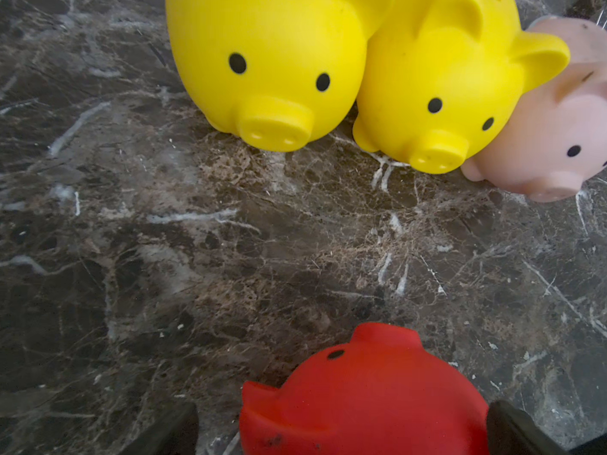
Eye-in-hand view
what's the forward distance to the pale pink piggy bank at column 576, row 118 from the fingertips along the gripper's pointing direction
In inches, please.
5

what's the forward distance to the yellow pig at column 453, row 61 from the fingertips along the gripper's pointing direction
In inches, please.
4

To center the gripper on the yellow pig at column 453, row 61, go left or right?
right

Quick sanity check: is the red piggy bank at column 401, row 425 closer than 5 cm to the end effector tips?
yes

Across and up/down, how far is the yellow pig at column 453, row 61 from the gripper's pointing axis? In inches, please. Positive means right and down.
[2, -4]

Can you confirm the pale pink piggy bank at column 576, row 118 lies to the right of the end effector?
yes

